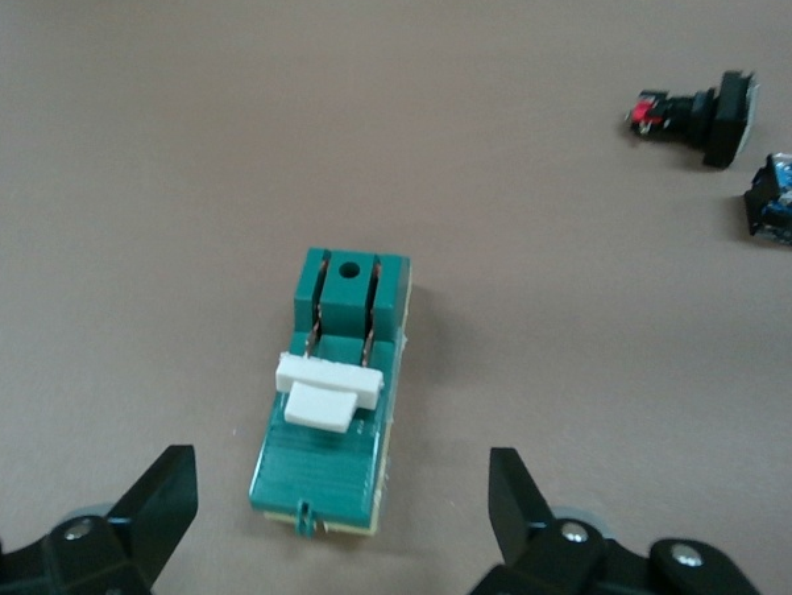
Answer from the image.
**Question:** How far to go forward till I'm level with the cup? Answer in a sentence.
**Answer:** The camera can't see the cup from here.

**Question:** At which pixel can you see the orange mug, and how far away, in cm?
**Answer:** I can't answer that: there isn't an orange mug in the photo.

**Question:** Locate the load switch and estimate the distance from the camera (cm).
**Answer:** (324, 450), 18.4 cm

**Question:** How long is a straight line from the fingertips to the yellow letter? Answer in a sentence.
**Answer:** No yellow letter in view, so I can't say.

